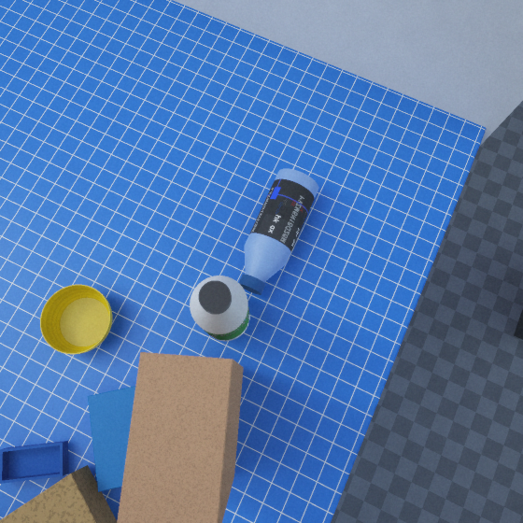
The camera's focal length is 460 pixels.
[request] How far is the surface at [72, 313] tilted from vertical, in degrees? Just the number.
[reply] 90
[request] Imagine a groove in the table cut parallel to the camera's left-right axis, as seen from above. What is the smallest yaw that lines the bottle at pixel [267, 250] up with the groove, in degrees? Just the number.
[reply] 66
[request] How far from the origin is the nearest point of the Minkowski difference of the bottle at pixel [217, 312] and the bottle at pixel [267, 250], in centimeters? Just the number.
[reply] 0.9
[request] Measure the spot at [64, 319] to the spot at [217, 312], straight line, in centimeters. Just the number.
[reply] 24.2
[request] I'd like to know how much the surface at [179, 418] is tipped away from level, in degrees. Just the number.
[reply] 0
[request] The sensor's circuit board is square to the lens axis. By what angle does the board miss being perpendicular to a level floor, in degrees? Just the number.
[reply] 76
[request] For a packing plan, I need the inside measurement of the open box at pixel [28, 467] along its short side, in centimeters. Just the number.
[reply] 2.9
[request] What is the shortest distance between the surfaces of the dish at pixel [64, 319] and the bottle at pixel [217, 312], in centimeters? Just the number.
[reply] 10.1
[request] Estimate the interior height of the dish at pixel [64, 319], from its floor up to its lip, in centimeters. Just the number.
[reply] 3.0
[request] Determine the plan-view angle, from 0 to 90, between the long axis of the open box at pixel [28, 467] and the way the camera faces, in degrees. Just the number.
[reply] 83
